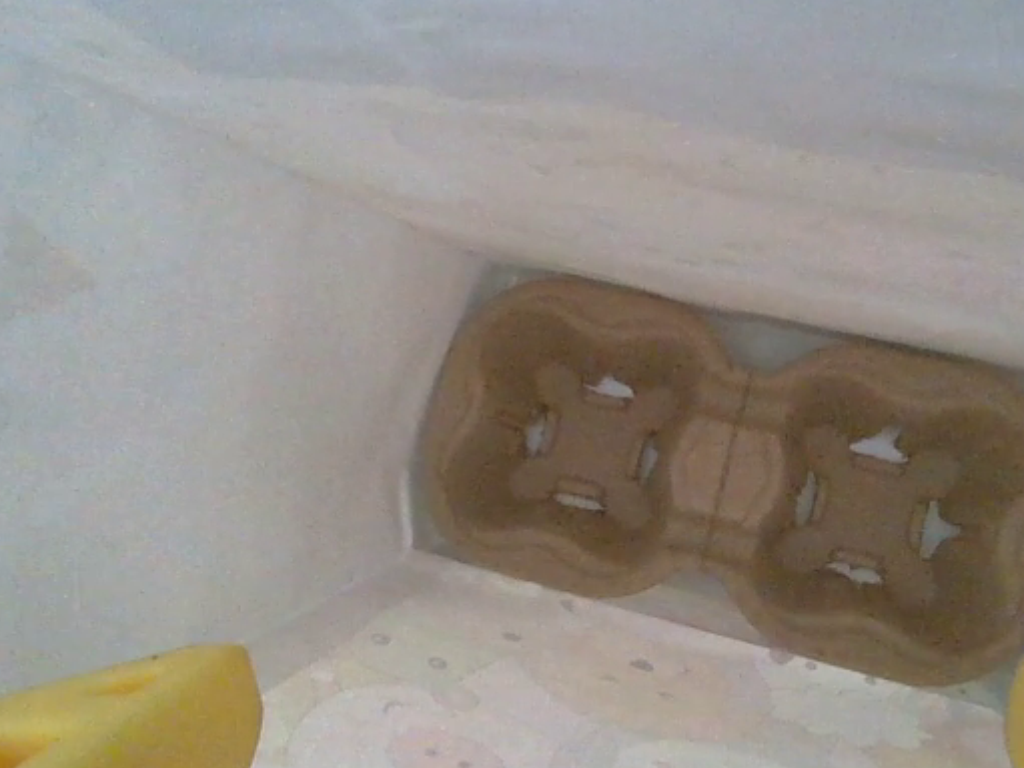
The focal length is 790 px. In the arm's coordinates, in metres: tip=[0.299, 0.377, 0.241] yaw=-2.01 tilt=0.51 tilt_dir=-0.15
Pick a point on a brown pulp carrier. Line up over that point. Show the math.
Brown pulp carrier: pixel (746, 476)
Where the gripper would land: (711, 515)
Offset right in the image ≈ 0.012 m
Offset up in the image ≈ 0.014 m
Image right, in the arm's axes = (cos(yaw), sin(yaw)) = (cos(-2.01), sin(-2.01)) = (-0.425, -0.905)
Image up, in the arm's axes = (-sin(yaw), cos(yaw)) = (0.905, -0.425)
Move = offset right · image right + offset up · image up = 0.012 · (-0.425, -0.905) + 0.014 · (0.905, -0.425) = (0.008, -0.017) m
New position = tip + move = (0.299, 0.377) + (0.008, -0.017) = (0.307, 0.360) m
Length of the move = √(0.008² + (-0.017)²) = 0.019 m
Lined up to begin with (within 0.02 m)? 0.019 < 0.02, so yes
